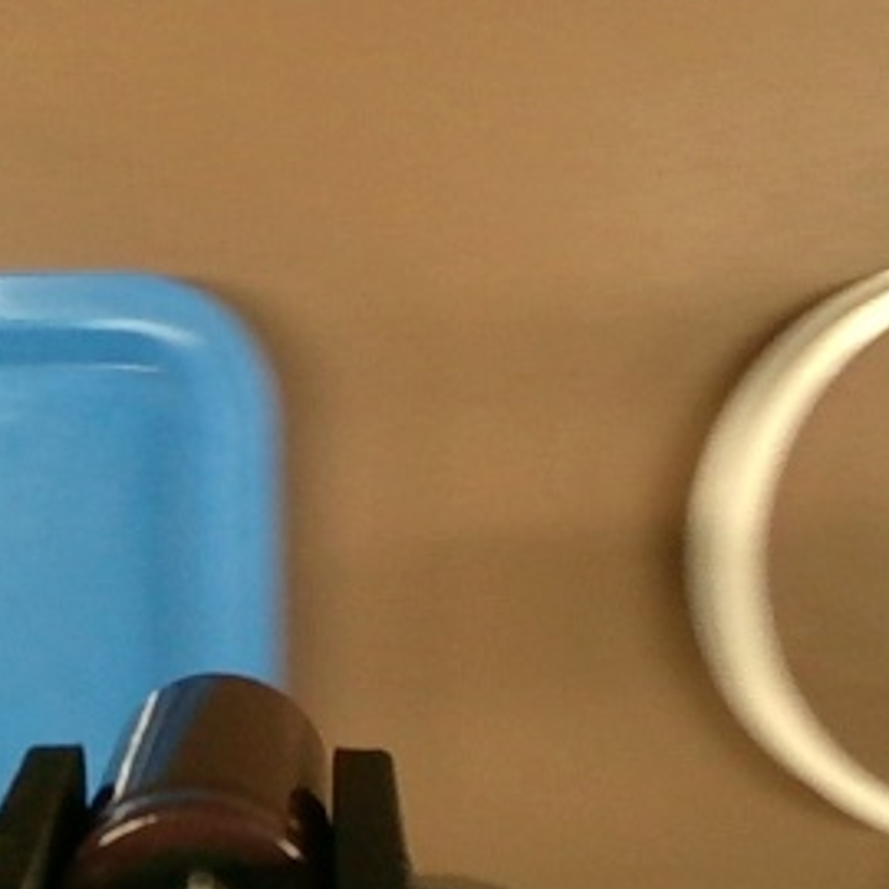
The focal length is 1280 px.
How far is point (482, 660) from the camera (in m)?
0.354
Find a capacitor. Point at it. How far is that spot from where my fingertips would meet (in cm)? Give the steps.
Where the fingertips would meet: at (203, 868), depth: about 16.4 cm
Capacitor: at (189, 851), depth: about 12.9 cm
Forward = object depth - fingertip depth = 12.9 - 16.4 = -3.5 cm
Right of the fingertips: about 0.1 cm
Down from the fingertips: about -1.5 cm
Distance = sqrt(forward^2 + right^2 + down^2) = sqrt((-3.5)^2 + 0.1^2 + (-1.5)^2) = 3.8 cm
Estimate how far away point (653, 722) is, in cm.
35.8
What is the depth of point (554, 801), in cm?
35.8
